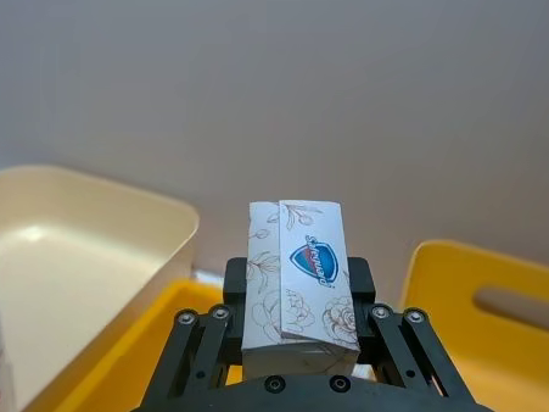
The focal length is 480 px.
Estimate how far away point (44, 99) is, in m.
0.54
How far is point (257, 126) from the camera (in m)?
0.46
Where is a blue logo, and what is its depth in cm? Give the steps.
Position in the image: (313, 259)
Edges: (301, 247), (336, 273)
Apparent size = √((336 − 301)² + (273 − 247)²) = 44 px
Real size ≈ 1.4 cm
Distance = focal length × real size / apparent size = 480 × 1.4 / 44 = 15.3 cm
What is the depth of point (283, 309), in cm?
14.7
